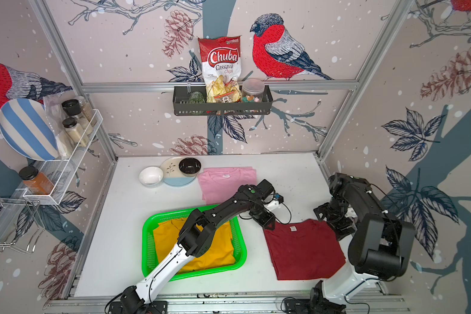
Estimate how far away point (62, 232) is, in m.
0.862
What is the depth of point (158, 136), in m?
1.188
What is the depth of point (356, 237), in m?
0.512
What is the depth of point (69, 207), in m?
0.902
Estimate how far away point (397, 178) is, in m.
0.784
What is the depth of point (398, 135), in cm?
77.2
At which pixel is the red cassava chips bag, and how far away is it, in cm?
(221, 64), 80.9 cm
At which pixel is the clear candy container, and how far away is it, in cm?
(253, 89), 83.2 cm
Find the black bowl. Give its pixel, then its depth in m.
(189, 166), 1.144 m
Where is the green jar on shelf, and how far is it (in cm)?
(196, 96), 92.0 cm
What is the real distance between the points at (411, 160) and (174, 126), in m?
0.969
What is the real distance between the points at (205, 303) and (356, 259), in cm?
52.0
